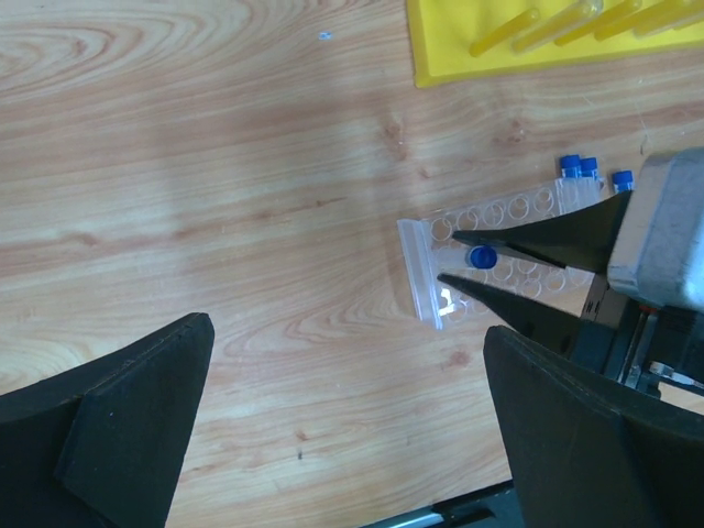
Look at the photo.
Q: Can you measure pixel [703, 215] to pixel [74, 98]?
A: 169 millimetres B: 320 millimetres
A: B
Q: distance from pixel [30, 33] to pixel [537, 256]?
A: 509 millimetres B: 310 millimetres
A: B
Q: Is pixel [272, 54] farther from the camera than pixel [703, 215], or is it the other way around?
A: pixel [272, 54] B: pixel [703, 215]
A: A
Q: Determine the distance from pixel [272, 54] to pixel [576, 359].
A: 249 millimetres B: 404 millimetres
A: A
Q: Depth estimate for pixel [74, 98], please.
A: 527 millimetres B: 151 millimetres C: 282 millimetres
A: C
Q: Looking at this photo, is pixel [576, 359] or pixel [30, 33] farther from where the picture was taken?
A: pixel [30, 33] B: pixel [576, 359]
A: A
